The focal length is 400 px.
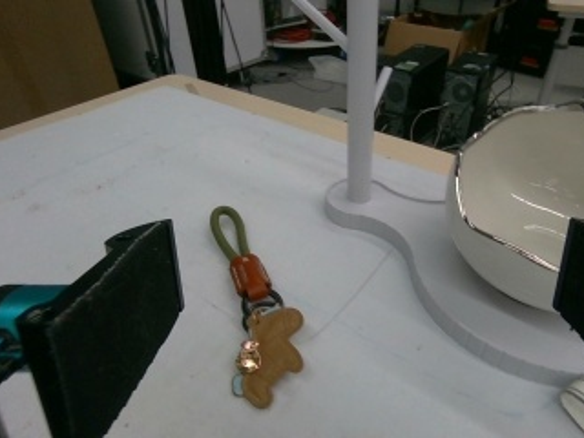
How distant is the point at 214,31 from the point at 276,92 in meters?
0.992

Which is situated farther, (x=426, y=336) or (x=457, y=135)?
(x=457, y=135)

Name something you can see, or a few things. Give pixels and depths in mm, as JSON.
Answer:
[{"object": "thin tan figure-shaped charm", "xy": [269, 354], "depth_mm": 229}]

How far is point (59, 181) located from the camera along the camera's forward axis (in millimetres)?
415

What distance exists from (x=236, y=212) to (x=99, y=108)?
34.1 centimetres

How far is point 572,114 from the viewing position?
0.228 m

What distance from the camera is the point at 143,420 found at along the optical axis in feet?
0.706

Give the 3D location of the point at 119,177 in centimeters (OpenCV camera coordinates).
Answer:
(-17.2, -4.1, 41.3)

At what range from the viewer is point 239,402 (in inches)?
8.58

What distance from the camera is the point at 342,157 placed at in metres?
0.419

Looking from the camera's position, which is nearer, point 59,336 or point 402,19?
point 59,336

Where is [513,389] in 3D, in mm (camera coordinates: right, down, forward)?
(123, 95, 209)

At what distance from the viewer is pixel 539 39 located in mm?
2169

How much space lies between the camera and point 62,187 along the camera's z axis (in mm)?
406

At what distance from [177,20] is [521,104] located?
1661 millimetres

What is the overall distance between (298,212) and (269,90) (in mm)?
2152

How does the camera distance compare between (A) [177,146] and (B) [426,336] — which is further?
(A) [177,146]

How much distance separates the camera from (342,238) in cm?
31.9
